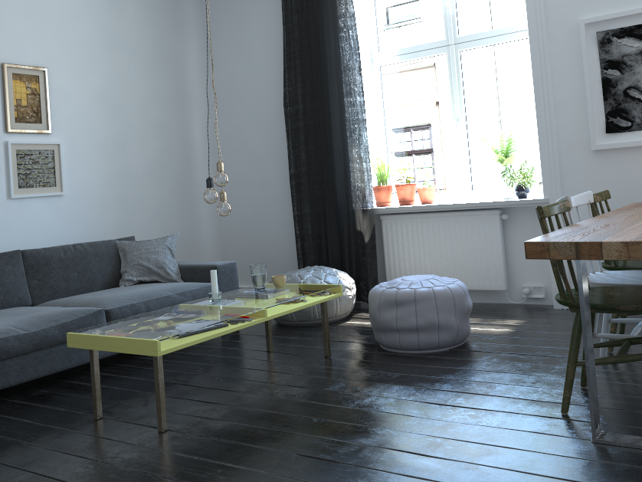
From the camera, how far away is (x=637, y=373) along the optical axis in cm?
319

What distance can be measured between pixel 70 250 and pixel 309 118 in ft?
7.10

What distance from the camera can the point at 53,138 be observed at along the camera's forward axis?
5.04 metres

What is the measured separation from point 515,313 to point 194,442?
2673mm

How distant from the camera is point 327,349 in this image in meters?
3.95

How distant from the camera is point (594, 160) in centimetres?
451

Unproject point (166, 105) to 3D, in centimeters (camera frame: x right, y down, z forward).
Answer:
(-139, -121, 596)

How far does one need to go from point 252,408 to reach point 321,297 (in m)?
0.86

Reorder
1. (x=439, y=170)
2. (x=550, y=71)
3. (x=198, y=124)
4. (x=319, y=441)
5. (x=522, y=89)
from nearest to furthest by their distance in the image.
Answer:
(x=319, y=441) < (x=550, y=71) < (x=522, y=89) < (x=439, y=170) < (x=198, y=124)

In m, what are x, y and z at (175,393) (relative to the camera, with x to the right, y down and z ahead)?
(-0.73, 0.75, 3.49)

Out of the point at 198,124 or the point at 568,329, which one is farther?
the point at 198,124

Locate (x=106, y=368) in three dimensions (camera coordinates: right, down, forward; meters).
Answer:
(-1.27, 0.75, 4.12)

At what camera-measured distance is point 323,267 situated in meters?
5.06

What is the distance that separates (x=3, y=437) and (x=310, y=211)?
3.13 meters

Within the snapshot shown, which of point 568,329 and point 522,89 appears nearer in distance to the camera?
point 568,329

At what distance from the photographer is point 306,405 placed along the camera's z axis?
3.13 metres

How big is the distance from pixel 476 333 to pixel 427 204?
134 centimetres

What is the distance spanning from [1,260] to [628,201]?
4070mm

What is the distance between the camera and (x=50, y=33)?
5.01m

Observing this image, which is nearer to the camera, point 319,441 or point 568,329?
point 319,441

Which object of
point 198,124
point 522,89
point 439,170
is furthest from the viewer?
point 198,124

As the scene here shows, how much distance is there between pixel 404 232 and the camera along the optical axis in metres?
5.41

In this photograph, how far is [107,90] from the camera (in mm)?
5439
